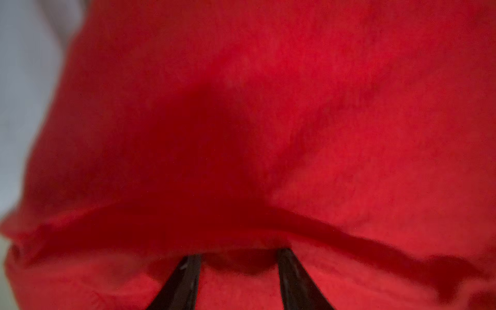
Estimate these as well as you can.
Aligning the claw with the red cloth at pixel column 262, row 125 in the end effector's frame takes 0.013 meters to the right and 0.060 meters up.
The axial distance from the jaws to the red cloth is 0.019 meters.
